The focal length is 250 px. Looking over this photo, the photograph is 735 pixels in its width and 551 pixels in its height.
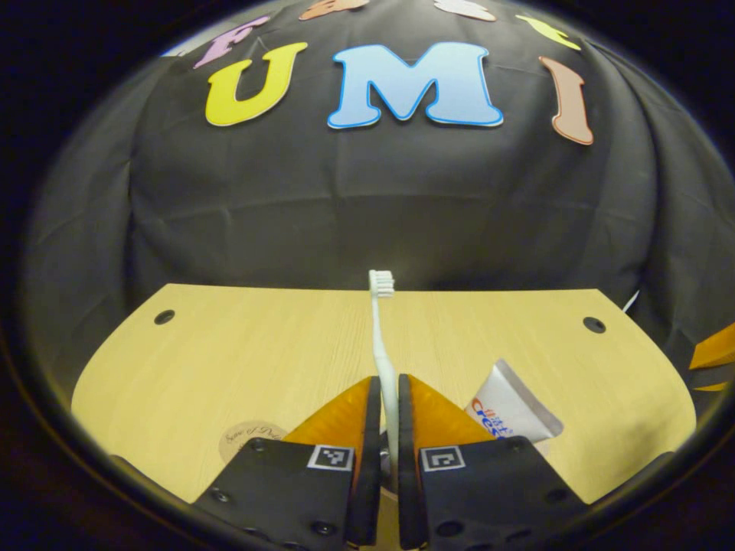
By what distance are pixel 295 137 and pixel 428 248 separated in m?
0.481

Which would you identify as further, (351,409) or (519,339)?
(519,339)

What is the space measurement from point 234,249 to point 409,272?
515 mm

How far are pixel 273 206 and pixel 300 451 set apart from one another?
2.122 feet

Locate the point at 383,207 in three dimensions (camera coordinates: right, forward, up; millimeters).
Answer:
(37, 558, 182)

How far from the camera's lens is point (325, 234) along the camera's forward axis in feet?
1.997

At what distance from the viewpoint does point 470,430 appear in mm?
79

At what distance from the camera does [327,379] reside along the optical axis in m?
0.308

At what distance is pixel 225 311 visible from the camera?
1.553 ft

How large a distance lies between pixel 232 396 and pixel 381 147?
0.623m

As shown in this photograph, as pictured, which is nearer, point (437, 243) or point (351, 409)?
point (351, 409)

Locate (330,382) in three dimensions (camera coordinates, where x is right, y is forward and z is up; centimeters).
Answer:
(-5.4, 30.4, -16.5)

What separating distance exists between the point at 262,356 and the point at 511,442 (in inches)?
14.79

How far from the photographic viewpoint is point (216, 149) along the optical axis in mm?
552

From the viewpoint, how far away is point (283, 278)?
26.37 inches

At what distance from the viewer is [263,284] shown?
684 mm

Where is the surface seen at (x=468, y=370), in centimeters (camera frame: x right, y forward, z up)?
(13.8, 29.5, -14.9)

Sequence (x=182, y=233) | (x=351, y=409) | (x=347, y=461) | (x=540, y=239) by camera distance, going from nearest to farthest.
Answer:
(x=347, y=461) → (x=351, y=409) → (x=540, y=239) → (x=182, y=233)

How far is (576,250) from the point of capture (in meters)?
0.512

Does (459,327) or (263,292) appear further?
(263,292)

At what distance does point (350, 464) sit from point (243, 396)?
29.8 centimetres

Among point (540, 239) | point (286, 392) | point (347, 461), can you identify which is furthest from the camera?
point (540, 239)

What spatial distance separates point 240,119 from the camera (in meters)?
0.512
